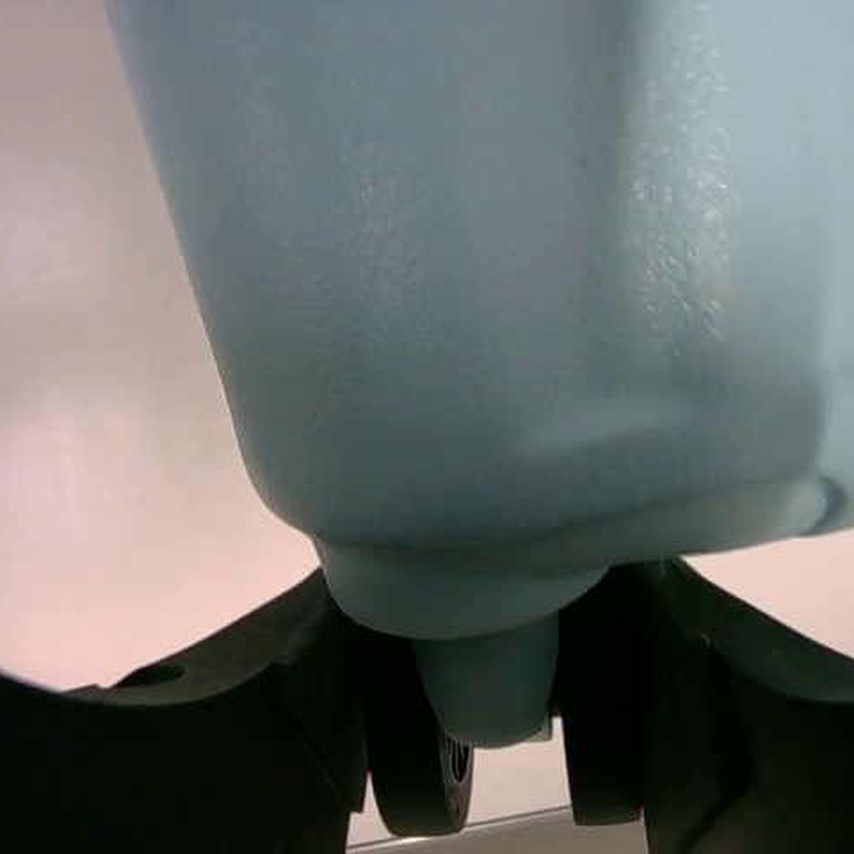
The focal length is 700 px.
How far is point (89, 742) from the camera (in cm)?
4.4
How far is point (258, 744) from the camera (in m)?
0.064
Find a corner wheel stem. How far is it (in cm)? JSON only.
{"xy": [483, 694], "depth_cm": 10.2}
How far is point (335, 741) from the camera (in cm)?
9.1
